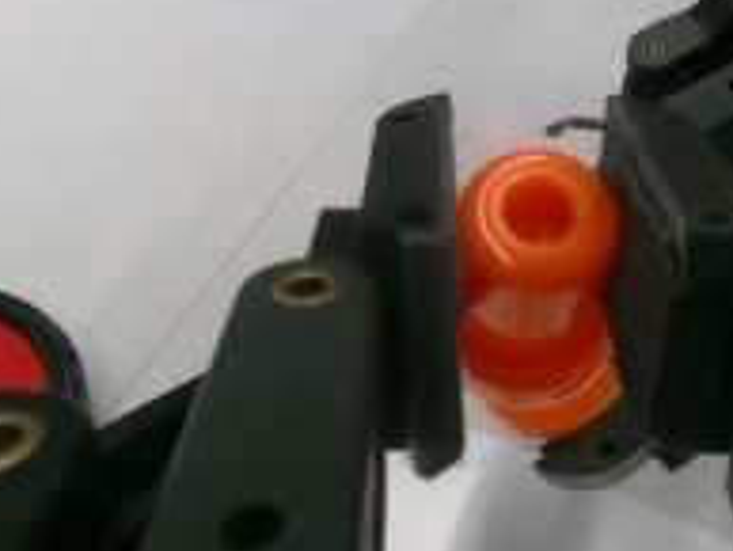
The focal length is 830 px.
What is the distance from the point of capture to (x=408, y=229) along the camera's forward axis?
0.079m

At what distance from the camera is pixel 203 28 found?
281mm

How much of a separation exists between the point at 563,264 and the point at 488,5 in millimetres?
239

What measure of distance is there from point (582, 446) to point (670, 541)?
77mm

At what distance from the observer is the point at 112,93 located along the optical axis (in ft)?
0.842

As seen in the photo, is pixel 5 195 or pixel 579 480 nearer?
pixel 579 480

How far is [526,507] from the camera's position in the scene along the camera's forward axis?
7.44 inches

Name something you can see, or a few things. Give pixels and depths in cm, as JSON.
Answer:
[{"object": "orange stamp", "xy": [533, 290], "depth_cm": 9.4}]

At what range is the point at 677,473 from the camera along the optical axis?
7.78 inches

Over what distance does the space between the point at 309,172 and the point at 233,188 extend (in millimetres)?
22

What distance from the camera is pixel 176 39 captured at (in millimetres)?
275

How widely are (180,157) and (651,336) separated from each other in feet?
0.609

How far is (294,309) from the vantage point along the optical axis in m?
0.072

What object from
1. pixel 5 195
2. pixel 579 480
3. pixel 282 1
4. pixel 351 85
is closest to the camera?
pixel 579 480

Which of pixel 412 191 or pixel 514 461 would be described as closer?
pixel 412 191

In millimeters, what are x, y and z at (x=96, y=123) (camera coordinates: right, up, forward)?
(-77, 44, 249)

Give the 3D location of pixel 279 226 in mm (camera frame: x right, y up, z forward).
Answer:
(-23, 14, 232)

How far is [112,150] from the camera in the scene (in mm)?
242
